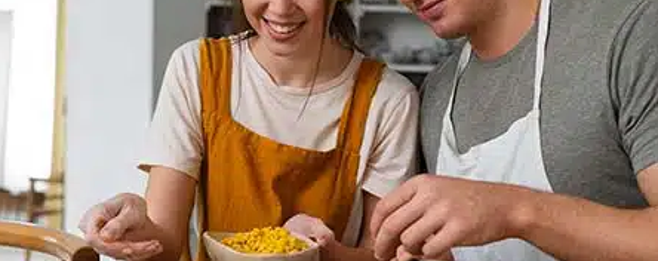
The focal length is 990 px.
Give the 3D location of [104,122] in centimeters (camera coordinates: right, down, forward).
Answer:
(-55, -2, 245)

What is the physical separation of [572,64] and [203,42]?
548mm

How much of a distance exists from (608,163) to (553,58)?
0.48 feet

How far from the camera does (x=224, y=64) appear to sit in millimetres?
1426

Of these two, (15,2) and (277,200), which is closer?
(277,200)

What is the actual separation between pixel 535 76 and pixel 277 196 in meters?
0.40

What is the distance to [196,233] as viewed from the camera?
158 centimetres

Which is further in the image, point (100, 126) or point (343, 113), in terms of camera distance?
point (100, 126)

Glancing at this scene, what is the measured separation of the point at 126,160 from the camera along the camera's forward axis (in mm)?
2453

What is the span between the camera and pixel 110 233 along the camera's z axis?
1.16 metres

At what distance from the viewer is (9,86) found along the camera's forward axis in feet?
19.0

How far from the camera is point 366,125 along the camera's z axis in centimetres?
140

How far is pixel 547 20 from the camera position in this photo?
4.05ft

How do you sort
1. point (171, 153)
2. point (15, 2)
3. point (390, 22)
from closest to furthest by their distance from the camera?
point (171, 153) < point (390, 22) < point (15, 2)

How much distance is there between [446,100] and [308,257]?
376 millimetres

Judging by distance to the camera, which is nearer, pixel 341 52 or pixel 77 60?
pixel 341 52

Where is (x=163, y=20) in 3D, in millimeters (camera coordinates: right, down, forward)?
(-403, -270, 2445)

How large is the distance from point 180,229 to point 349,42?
369 millimetres

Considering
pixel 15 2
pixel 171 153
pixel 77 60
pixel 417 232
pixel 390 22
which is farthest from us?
pixel 15 2

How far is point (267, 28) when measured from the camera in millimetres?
1341

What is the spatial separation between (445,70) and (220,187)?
0.37m

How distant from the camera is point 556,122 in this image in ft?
3.90

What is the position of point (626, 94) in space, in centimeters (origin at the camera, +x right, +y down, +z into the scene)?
(33, -4, 110)
